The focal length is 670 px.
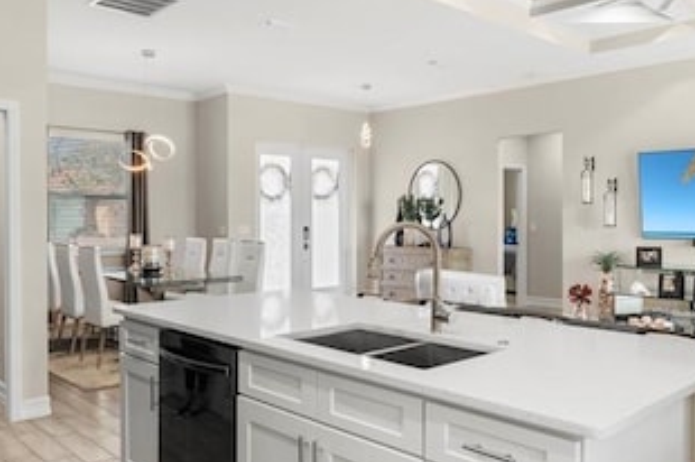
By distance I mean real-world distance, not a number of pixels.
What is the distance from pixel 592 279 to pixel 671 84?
2.15 meters

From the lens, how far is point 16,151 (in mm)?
4420

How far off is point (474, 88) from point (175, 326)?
6.35 metres

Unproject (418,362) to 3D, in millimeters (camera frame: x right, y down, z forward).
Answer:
(242, 436, 2239)

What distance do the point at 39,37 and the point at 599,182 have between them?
539 cm

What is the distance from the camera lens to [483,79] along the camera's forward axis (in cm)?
776

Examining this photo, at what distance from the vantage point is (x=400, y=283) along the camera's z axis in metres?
3.42

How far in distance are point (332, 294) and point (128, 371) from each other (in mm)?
1030

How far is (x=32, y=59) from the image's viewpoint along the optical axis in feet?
14.7

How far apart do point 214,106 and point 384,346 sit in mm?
6664

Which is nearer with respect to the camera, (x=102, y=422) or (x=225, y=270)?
(x=102, y=422)

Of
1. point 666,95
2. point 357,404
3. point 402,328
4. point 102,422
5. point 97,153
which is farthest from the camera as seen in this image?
point 97,153

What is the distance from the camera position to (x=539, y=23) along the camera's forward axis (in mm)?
5961

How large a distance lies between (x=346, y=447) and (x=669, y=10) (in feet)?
17.0

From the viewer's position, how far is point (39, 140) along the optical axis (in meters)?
4.51

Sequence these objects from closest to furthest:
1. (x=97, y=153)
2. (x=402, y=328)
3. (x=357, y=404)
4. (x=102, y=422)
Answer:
(x=357, y=404)
(x=402, y=328)
(x=102, y=422)
(x=97, y=153)

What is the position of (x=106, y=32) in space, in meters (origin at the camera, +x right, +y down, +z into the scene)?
(-2.09, -1.74, 6.07)

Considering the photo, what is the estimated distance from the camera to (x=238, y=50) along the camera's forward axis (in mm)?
6607

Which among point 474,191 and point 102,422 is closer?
point 102,422

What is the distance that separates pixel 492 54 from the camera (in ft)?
21.6

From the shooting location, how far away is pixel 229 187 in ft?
27.1

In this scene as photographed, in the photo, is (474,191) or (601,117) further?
(474,191)

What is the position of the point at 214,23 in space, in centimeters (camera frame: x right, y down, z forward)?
(-110, -174, 572)
